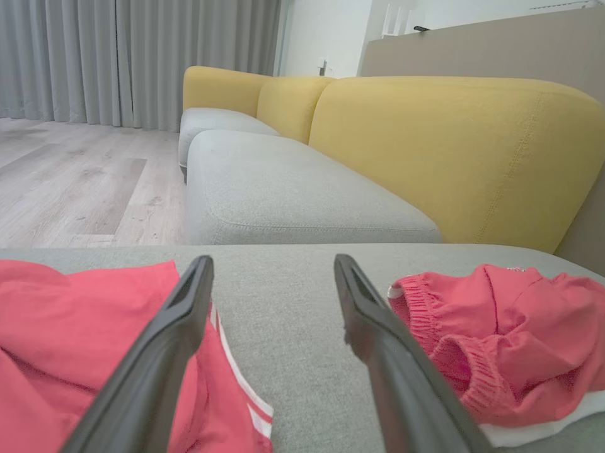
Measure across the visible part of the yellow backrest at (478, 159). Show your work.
True size ≈ 109.1 cm
Endpoints: (309, 142), (598, 171)
Size in the image = √((598 − 309)² + (171 − 142)²) = 290 px
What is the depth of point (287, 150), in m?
1.119
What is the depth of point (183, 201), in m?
1.518
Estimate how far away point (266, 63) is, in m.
3.265
